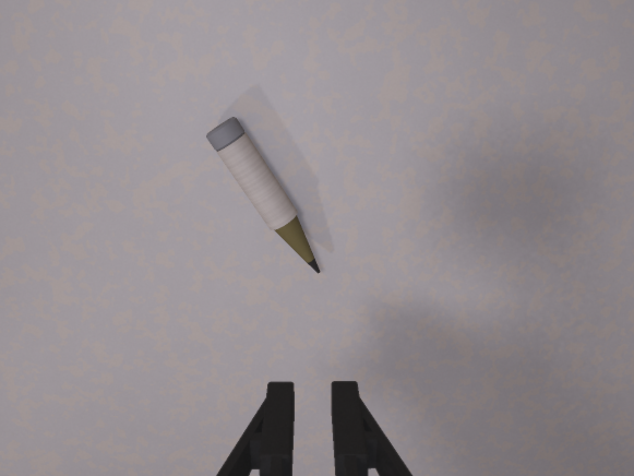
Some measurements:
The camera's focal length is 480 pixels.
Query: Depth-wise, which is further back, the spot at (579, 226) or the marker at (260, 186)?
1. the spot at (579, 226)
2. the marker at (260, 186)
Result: 1
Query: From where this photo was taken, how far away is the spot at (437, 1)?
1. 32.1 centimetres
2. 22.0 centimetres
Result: 2
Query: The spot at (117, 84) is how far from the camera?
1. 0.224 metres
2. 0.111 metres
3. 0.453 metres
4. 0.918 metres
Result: 1
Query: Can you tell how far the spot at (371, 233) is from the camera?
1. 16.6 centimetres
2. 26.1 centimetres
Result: 2
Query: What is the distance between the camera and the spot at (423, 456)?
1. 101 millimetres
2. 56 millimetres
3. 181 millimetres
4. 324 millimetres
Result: 4
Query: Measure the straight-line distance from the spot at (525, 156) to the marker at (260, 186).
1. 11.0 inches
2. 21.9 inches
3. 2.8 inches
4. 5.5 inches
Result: 4
